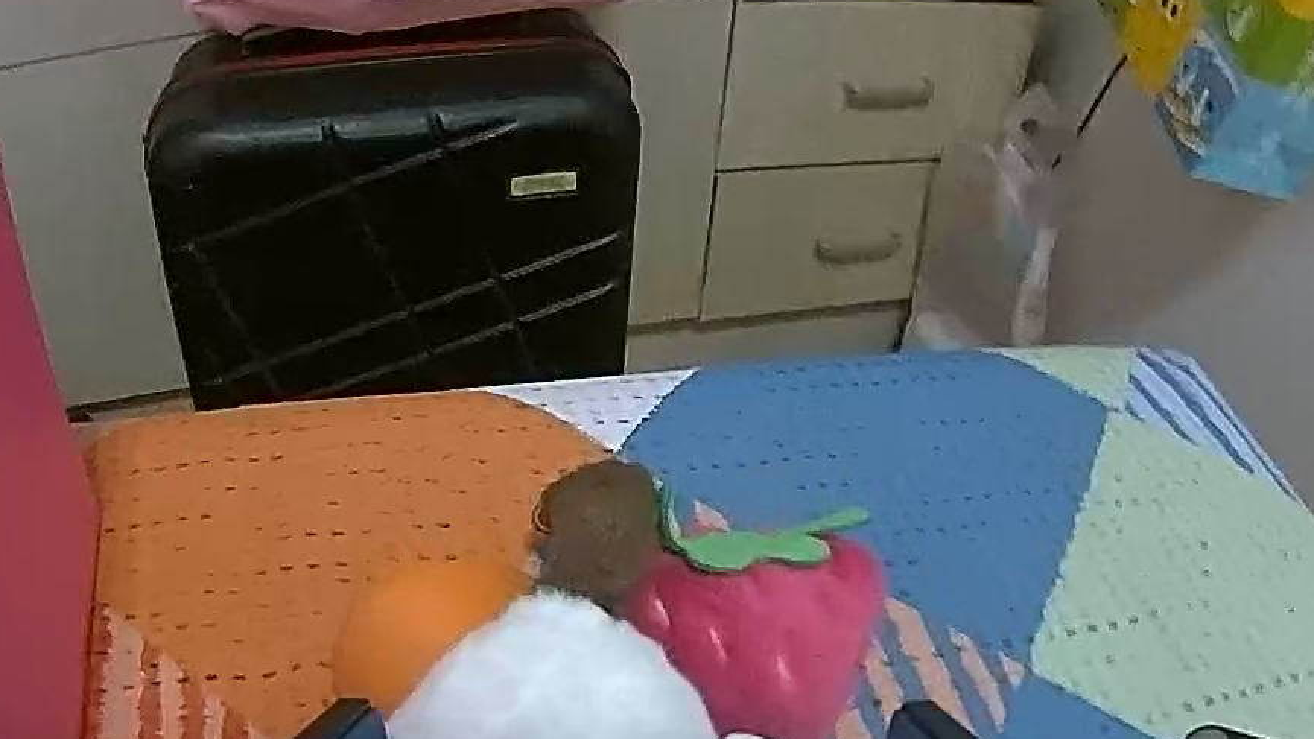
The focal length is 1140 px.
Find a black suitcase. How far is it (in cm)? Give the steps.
Pixel: (396, 219)
Edge pixels: (156, 227), (636, 187)
Size in pixels = √((636 − 156)² + (227 − 187)²) = 482 px
Actual size ≈ 34.1 cm
Depth = focal length × actual size / size in pixels = 1140 × 34.1 / 482 = 80.7 cm
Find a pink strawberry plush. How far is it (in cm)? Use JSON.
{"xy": [767, 612], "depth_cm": 22.1}
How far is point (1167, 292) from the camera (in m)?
0.941
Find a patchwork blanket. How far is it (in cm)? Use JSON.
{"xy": [919, 458], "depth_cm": 31.5}
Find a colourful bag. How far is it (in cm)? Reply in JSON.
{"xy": [1253, 23], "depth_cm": 63.3}
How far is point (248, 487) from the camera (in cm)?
28.5
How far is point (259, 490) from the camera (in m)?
0.285
